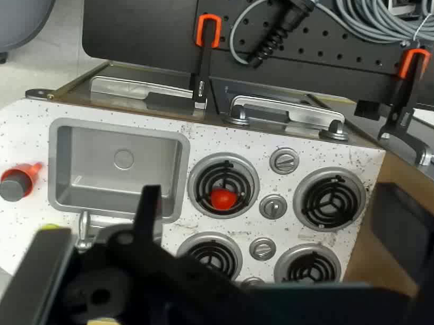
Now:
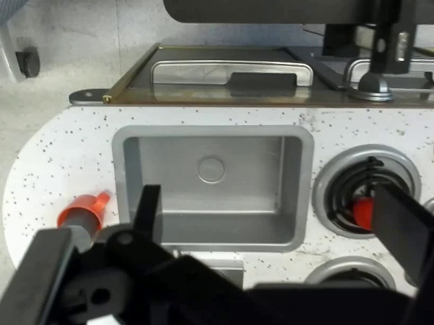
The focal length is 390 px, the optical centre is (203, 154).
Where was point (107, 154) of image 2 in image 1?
[45, 136]
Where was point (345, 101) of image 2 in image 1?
[219, 122]
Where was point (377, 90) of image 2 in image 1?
[238, 116]
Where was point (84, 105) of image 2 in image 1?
[33, 99]
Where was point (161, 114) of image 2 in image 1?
[87, 112]
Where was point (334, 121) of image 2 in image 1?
[204, 133]
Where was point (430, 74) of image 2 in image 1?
[287, 112]
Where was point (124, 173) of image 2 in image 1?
[55, 151]
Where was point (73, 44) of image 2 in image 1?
[40, 50]
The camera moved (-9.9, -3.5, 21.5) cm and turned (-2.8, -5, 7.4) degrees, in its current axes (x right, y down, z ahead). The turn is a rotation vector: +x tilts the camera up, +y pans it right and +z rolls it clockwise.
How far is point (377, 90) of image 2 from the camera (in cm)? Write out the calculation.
In image 1: (238, 116)
Lens distortion: small
With the camera's turn undone = (238, 116) rotated by (2.8, 5, -7.4) degrees = (266, 90)
Parallax in x = 266 - 377 = -111 px
Pixels from centre = 266 - 203 = 63 px
Depth = (focal length * move right - pixels from centre * move ahead) / parallax = (390 * (-9.9) - 63 * 21.5) / (-111) = (-3861 - 1354.5) / (-111) = -5215.5 / (-111) = 47.0 cm
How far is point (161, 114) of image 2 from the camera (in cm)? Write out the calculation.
In image 1: (87, 112)
Lens distortion: small
With the camera's turn undone = (87, 112) rotated by (2.8, 5, -7.4) degrees = (117, 107)
Parallax in x = 117 - 161 = -44 px
Pixels from centre = 117 - 203 = -86 px
Depth = (focal length * move right - pixels from centre * move ahead) / parallax = (390 * (-9.9) - (-86) * 21.5) / (-44) = (-3861 - (-1849)) / (-44) = -2012 / (-44) = 45.7 cm
